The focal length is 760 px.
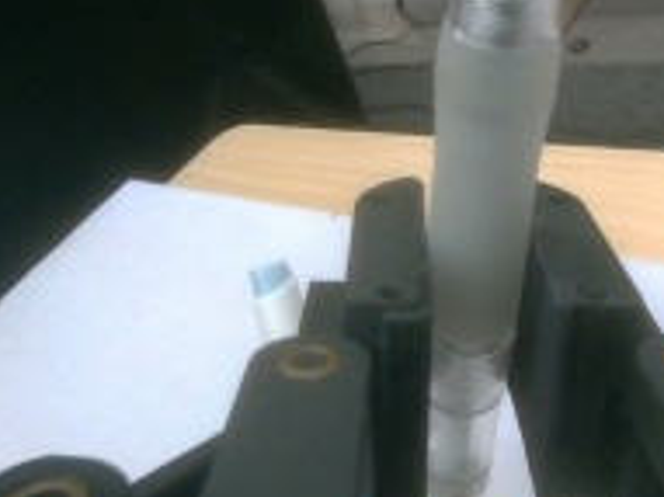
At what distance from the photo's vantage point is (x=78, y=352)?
425mm

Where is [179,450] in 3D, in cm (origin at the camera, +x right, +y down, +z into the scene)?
(-6.6, 8.7, 34.4)

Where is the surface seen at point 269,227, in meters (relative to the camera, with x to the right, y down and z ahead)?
(-0.035, -0.013, 0.445)

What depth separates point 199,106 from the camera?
1.326 meters

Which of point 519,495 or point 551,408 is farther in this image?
point 519,495

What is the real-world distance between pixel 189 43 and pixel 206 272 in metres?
0.947

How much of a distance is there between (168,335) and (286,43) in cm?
106.6

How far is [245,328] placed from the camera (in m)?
0.387

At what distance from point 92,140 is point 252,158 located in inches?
27.21

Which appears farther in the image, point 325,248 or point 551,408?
point 325,248

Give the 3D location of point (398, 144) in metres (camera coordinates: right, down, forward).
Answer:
(0.044, -0.069, 0.495)

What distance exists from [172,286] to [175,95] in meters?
0.907

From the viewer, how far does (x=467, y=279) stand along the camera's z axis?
0.084 meters

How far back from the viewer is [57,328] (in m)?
0.450

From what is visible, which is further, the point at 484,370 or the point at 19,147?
the point at 19,147

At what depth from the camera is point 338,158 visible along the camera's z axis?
51.0cm

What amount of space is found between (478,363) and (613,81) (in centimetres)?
161.6

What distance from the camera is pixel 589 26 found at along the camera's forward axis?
174.3 centimetres

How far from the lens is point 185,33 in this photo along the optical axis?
1286 mm

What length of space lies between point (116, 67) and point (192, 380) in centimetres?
92.5

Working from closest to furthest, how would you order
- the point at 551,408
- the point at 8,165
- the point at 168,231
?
the point at 551,408 → the point at 168,231 → the point at 8,165

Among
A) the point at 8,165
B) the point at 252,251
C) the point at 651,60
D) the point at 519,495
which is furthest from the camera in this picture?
the point at 651,60

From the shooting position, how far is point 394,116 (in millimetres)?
1765
